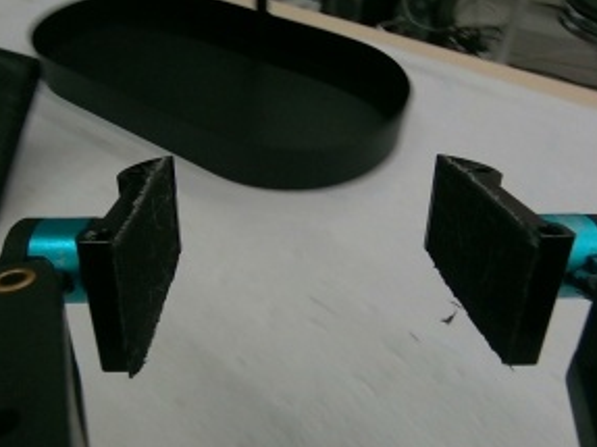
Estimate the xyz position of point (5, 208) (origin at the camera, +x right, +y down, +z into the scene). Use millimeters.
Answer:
(-157, -8, 230)

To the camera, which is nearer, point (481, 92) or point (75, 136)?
point (75, 136)

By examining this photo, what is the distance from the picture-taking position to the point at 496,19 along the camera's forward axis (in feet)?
6.813

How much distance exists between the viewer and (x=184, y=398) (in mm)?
168

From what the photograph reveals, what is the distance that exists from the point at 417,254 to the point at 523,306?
14.8 centimetres

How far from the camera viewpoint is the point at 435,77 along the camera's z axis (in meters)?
0.362

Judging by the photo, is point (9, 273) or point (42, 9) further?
point (42, 9)

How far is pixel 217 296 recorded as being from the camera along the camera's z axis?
0.202 m

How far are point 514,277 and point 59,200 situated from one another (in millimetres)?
231

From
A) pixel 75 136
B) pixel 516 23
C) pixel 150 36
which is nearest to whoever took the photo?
pixel 75 136

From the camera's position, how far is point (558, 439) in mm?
169

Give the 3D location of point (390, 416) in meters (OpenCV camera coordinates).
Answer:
(0.033, 0.071, 0.170)

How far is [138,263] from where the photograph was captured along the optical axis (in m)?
0.081

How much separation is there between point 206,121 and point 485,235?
24.3cm

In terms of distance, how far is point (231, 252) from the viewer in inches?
8.69

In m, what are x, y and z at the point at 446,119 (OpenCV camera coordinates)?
(0.102, -0.072, 0.319)

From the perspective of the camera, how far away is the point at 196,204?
0.243m

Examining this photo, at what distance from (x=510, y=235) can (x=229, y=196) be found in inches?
7.22

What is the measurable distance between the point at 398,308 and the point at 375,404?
0.046 m

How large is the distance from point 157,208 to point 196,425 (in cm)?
10.4

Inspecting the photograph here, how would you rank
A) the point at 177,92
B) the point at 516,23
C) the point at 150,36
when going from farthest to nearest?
the point at 516,23 → the point at 150,36 → the point at 177,92

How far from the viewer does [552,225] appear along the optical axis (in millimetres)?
79

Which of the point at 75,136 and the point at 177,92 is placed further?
the point at 177,92
